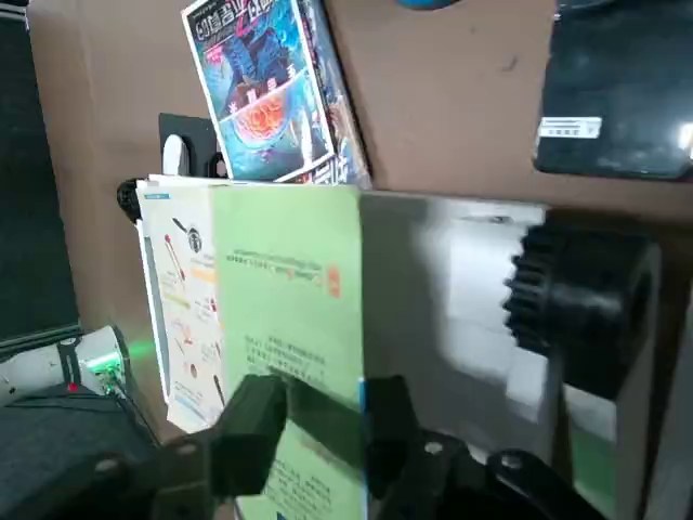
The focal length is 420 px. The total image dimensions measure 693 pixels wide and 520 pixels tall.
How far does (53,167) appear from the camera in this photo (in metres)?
1.567

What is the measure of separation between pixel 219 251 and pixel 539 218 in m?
0.132

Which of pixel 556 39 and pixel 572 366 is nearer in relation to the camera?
pixel 572 366

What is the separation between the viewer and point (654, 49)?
0.193 meters

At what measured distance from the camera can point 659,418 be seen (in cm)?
20.9

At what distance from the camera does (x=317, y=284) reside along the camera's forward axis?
145 mm

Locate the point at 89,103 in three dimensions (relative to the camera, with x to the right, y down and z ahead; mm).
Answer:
(-640, -396, 1020)

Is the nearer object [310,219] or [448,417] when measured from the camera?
[310,219]

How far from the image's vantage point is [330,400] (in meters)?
0.152

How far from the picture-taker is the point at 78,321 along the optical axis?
5.670 ft

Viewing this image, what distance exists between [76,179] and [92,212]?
0.182 metres

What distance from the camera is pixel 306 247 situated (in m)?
0.146

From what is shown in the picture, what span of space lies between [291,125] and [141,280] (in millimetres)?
699

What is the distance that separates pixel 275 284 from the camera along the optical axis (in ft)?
0.532

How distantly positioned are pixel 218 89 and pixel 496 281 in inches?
15.65

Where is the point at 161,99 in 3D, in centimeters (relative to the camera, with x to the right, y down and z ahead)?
(-30.2, -26.5, 66.7)

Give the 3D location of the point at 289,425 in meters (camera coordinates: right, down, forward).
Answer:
(-0.025, 0.067, 0.174)

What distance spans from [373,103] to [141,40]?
1.862 feet

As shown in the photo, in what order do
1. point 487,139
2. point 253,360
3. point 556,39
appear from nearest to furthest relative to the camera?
point 253,360 → point 556,39 → point 487,139

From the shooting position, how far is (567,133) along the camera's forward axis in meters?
0.226

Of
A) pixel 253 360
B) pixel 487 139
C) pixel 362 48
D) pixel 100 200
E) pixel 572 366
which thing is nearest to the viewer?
pixel 572 366

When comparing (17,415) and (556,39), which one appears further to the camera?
(17,415)

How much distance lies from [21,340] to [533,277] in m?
2.002
